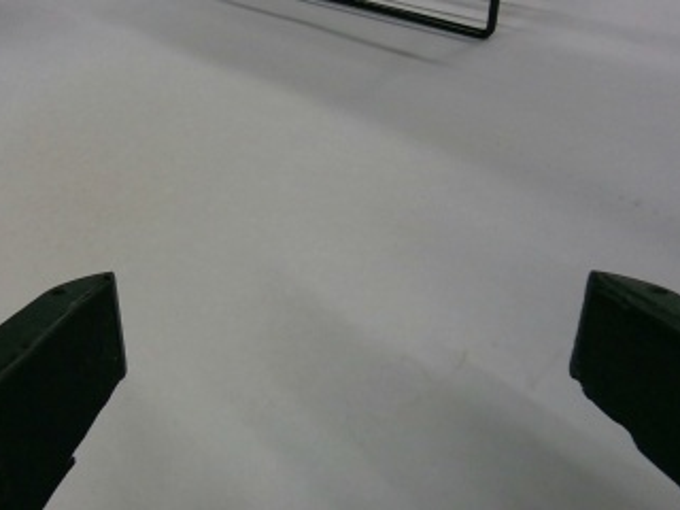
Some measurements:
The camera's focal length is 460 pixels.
Which is closer to the camera if you compare the spot at [24, 205] and the spot at [358, 290]?
A) the spot at [24, 205]
B) the spot at [358, 290]
B
Check whether the spot at [419, 145] lies at a greater depth than the spot at [591, 26].
A) Yes
B) No
B
Work out how far the spot at [513, 245] is from the spot at [24, 205].
A) 0.366 meters
B) 0.210 meters
C) 0.121 meters
D) 0.637 meters
B
